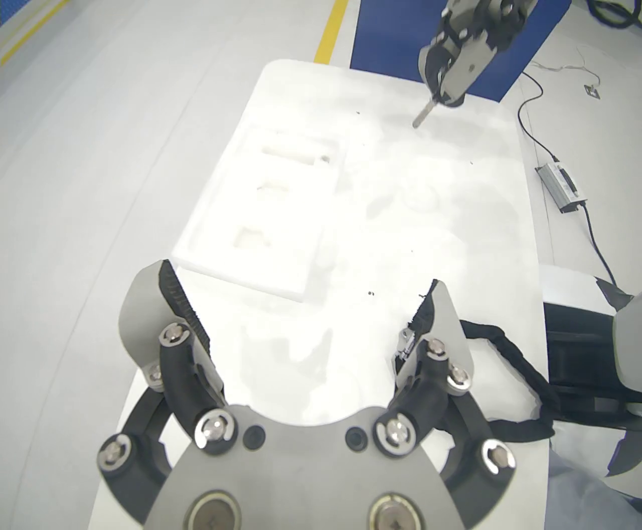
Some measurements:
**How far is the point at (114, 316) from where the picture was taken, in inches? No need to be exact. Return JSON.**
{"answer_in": 36}

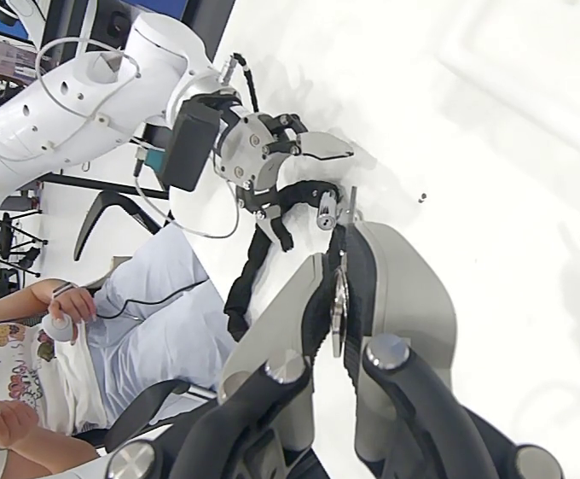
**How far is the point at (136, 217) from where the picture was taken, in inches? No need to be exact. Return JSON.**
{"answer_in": 43}

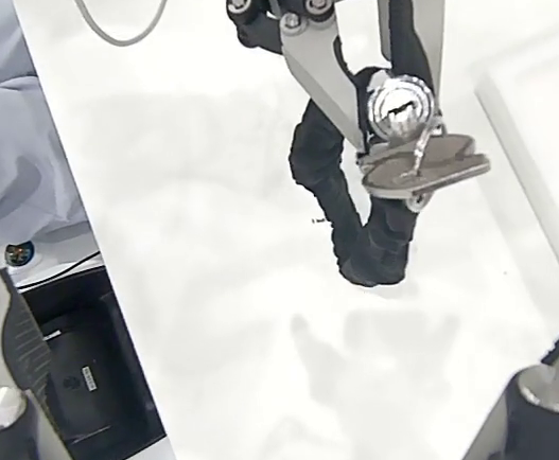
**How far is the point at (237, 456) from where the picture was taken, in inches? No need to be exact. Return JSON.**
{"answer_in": 18}

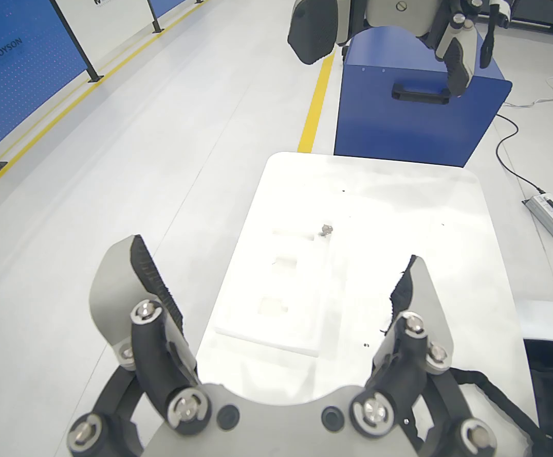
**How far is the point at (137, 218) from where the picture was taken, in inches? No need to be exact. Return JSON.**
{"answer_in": 58}

